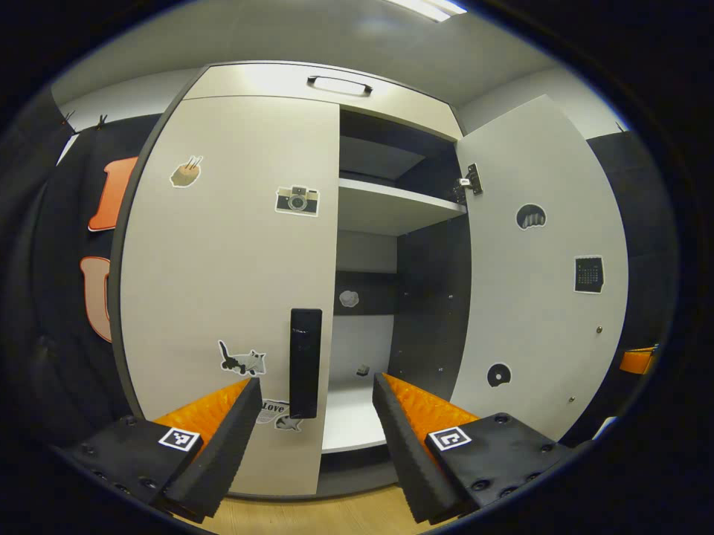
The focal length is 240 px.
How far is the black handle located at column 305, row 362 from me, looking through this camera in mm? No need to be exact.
210
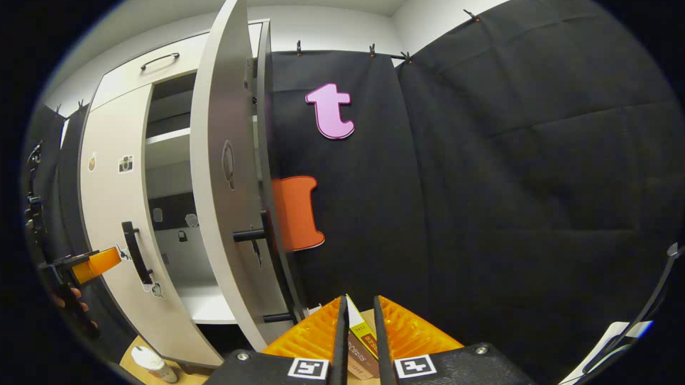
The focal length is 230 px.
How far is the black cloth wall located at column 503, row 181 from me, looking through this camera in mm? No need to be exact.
583
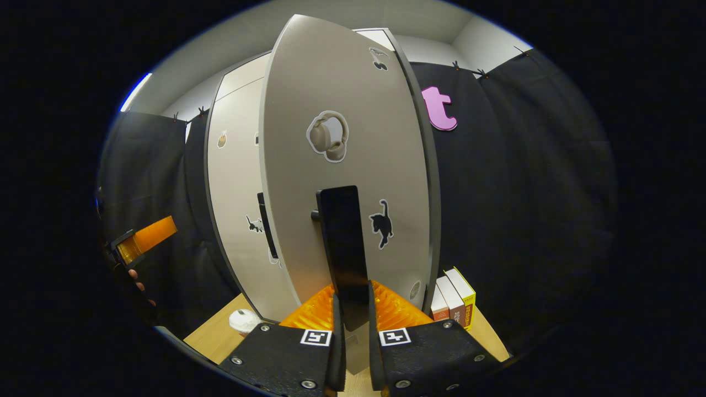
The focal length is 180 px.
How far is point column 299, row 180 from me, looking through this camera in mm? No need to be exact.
120
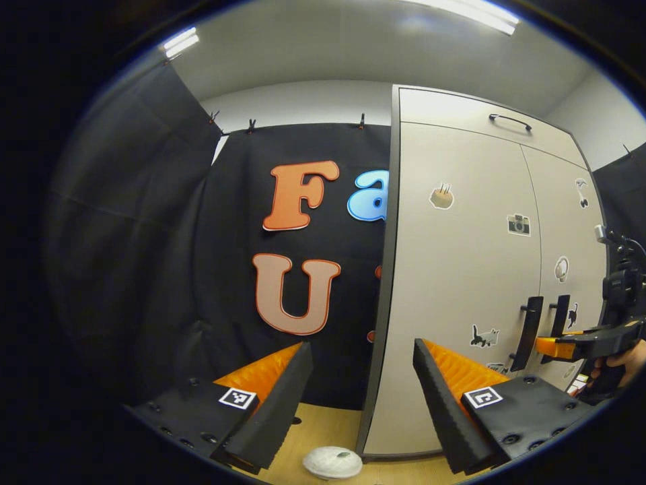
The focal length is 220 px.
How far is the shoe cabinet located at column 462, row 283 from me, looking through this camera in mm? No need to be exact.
254
